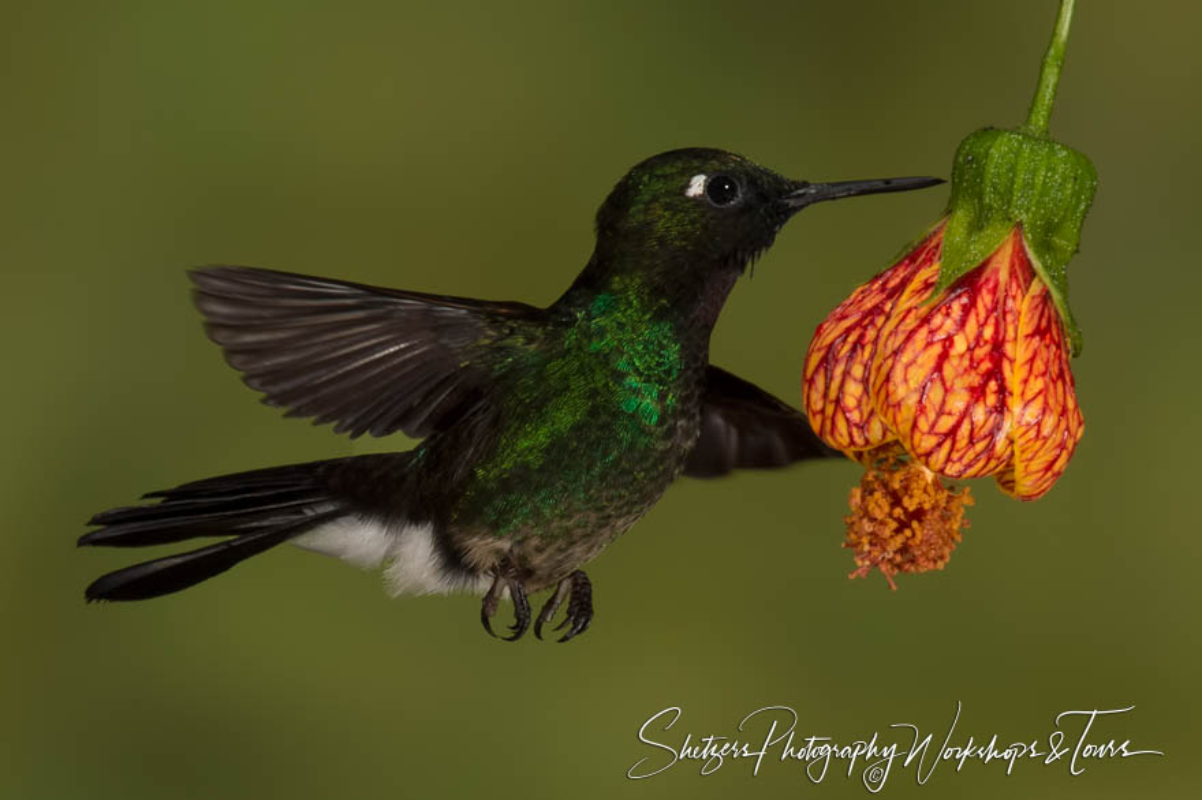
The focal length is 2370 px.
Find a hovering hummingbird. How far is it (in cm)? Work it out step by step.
Pixel: (496, 402)
Edges: (86, 593), (933, 183)
Apparent size = √((933 - 86)² + (593 - 183)²) = 941 px
True size ≈ 10.7 cm
Distance from the camera = focal length × true size / apparent size = 2370 × 10.7 / 941 = 26.9 cm
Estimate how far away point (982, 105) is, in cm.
40.2
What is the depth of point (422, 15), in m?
0.405
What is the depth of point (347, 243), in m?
0.394
